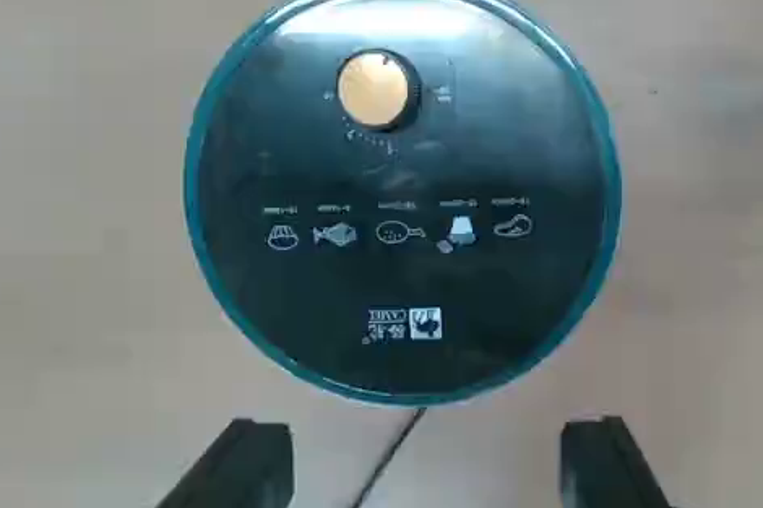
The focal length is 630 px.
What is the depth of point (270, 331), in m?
0.315
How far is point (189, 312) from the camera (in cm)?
59.4
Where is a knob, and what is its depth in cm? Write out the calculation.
Pixel: (377, 86)
Opposite edges: (336, 90), (419, 90)
Size in the image = 419 - 336 = 83 px
True size ≈ 3.5 cm
Distance from the camera = focal length * true size / size in the image = 630 * 3.5 / 83 = 26.6 cm
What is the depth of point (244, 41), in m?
0.287
